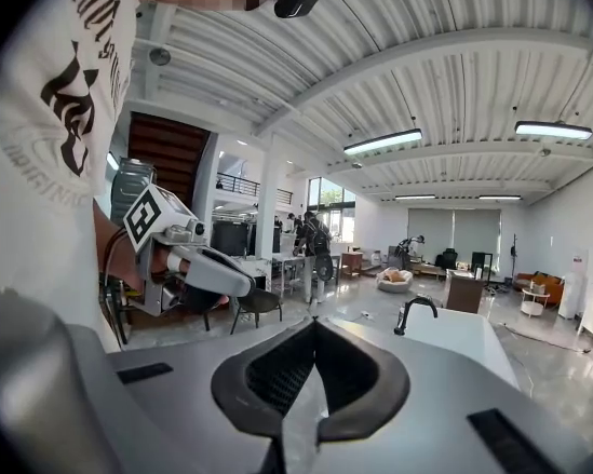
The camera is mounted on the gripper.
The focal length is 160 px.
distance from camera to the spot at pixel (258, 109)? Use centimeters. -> 202.8
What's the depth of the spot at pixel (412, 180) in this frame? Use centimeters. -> 376.4
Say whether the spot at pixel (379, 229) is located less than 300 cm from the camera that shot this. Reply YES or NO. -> NO
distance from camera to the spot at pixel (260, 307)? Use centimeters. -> 159.5
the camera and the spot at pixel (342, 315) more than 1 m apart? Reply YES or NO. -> YES
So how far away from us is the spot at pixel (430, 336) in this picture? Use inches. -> 38.9
